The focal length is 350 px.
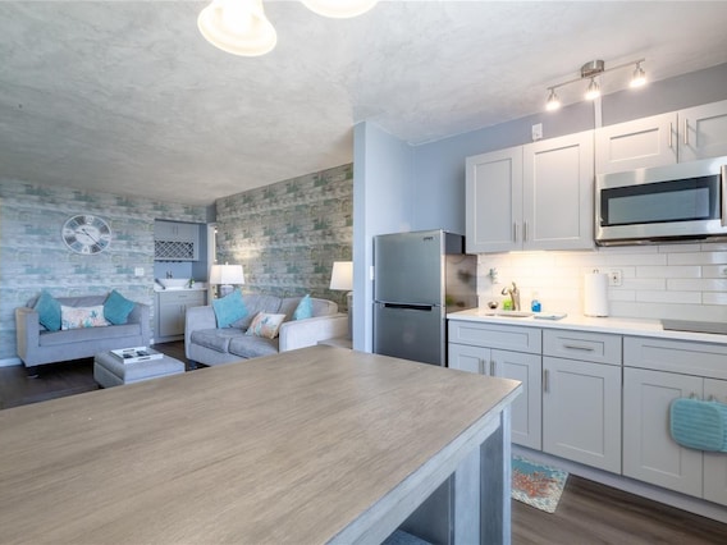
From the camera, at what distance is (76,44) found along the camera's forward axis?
194cm

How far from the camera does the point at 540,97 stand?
2.53 m

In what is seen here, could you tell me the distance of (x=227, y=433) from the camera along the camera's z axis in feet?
2.57

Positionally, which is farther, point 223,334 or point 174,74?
point 223,334

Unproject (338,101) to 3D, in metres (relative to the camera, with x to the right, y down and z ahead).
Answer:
(-0.19, -1.27, 2.59)

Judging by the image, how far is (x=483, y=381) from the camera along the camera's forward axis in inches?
46.6

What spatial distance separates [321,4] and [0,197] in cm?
587

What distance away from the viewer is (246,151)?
370 cm

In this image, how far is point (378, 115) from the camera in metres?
2.81

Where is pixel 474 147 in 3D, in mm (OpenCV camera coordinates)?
(976, -1103, 3082)

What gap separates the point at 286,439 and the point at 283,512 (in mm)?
238

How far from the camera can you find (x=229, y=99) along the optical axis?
8.37 ft

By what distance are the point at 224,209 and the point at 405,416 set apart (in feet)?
19.9

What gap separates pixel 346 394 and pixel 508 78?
229cm

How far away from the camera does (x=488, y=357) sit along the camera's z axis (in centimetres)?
242

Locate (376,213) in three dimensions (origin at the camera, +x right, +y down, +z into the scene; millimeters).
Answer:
(113, -512, 2991)

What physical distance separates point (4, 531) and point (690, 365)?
8.36 ft

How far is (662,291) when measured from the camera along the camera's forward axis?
2306 millimetres

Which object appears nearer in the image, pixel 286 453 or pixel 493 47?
pixel 286 453

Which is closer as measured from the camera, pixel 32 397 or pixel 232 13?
pixel 232 13

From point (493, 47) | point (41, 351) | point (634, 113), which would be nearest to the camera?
point (493, 47)

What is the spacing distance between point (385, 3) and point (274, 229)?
12.5 ft

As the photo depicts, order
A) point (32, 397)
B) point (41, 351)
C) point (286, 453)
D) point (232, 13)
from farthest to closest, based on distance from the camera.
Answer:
point (41, 351)
point (32, 397)
point (232, 13)
point (286, 453)
